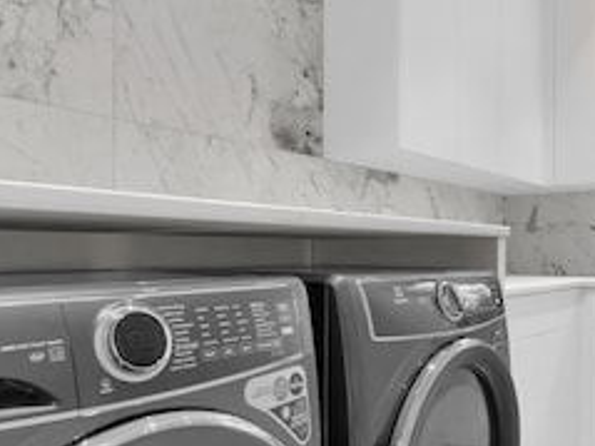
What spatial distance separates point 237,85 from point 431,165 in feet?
2.78

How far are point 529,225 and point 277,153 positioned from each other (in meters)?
1.74

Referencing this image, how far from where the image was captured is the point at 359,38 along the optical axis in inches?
83.1

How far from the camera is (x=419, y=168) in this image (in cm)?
238

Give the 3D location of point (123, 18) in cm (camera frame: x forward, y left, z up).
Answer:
(167, 44, 53)

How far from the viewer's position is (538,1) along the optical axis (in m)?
2.82

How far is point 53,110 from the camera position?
1.53 metres

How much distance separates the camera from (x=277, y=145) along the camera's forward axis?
80.3 inches

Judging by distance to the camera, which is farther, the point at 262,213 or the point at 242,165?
the point at 242,165

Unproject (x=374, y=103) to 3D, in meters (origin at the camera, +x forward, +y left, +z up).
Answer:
(2.07, -0.29, 0.41)

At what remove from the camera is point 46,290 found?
0.65 metres

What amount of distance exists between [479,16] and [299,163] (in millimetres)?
1018

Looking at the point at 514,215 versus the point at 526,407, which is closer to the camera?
the point at 526,407

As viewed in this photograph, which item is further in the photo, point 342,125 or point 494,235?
point 342,125

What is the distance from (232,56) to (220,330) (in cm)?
132

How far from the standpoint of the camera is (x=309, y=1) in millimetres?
2172

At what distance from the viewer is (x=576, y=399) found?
2.23 m

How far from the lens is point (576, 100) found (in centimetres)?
273

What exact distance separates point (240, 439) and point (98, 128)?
3.63 ft

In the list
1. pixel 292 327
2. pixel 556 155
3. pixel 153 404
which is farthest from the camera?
pixel 556 155

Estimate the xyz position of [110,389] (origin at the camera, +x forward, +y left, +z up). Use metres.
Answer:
(0.64, 0.19, -0.17)

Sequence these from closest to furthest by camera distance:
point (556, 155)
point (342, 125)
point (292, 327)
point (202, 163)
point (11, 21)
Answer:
point (292, 327) → point (11, 21) → point (202, 163) → point (342, 125) → point (556, 155)

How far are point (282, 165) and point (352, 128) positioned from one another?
11.5 inches
